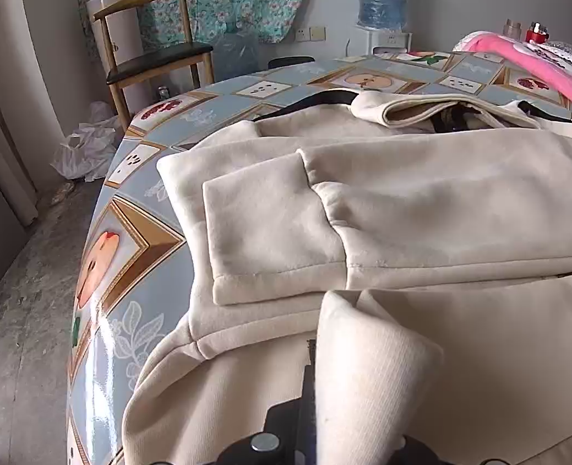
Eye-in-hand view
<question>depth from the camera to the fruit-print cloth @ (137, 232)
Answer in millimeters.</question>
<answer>232 mm</answer>
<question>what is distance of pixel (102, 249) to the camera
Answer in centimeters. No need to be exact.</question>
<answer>24 cm</answer>
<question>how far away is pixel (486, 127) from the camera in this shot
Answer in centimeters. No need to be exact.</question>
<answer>29 cm</answer>
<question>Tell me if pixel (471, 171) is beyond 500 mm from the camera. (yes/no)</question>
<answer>no</answer>
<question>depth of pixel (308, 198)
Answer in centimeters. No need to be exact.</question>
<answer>20 cm</answer>
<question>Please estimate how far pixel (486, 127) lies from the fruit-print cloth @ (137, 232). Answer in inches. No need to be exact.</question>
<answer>13 in</answer>
